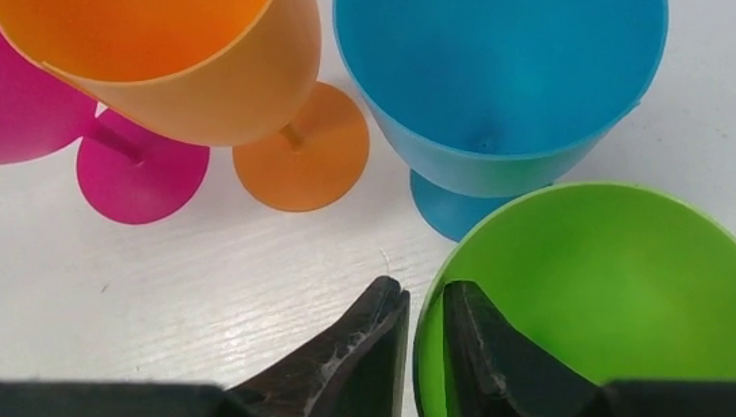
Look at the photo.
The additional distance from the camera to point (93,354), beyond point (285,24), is 14.9cm.
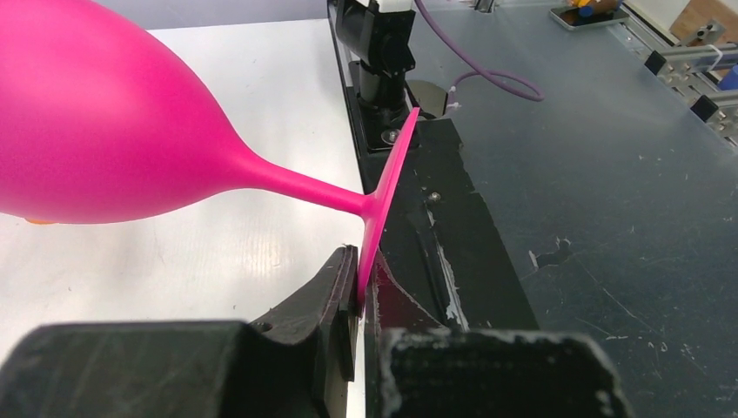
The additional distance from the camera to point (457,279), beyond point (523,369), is 35.5cm.
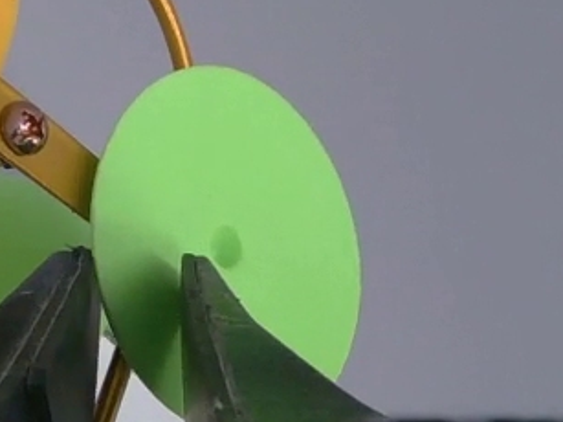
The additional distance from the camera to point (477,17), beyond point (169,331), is 22.4cm.
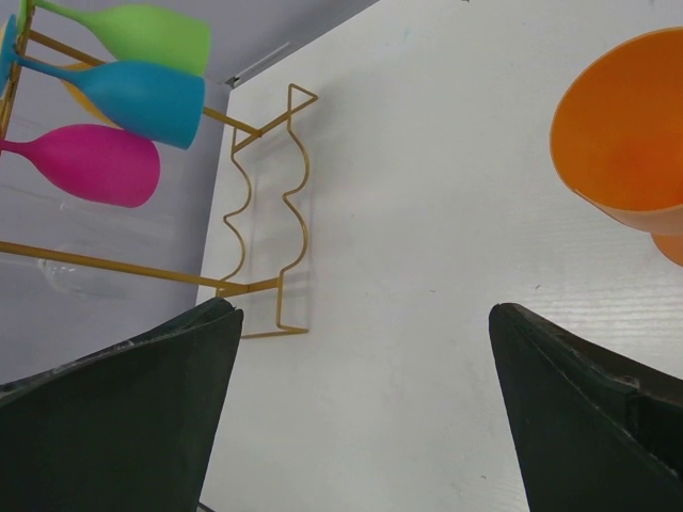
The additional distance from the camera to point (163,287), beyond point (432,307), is 38.4cm.
